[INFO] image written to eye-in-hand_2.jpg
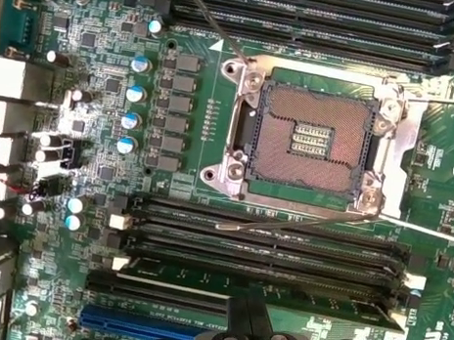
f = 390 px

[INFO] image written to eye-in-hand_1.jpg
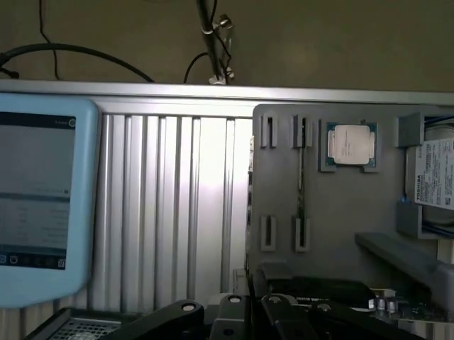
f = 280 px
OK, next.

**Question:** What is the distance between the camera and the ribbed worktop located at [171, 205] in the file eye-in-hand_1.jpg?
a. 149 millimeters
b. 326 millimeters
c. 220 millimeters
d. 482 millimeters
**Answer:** b

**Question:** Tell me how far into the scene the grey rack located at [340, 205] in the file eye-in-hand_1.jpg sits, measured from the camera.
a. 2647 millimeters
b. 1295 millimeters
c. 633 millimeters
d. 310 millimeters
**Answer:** d

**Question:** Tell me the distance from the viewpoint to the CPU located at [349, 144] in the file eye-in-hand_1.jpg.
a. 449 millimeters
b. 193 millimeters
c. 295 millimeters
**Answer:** c

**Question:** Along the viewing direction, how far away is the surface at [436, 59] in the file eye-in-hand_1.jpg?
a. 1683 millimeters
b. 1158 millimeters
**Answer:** b

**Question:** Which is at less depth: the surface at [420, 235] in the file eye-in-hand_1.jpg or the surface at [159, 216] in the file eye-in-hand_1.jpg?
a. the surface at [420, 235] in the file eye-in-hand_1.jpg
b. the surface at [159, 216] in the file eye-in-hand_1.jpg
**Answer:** a

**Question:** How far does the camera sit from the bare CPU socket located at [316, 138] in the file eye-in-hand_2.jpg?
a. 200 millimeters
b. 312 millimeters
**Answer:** a

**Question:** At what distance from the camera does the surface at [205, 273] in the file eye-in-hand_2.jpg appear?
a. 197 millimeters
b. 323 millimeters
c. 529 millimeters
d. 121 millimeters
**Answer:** a

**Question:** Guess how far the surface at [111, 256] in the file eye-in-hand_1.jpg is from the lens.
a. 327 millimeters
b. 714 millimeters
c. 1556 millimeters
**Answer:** a

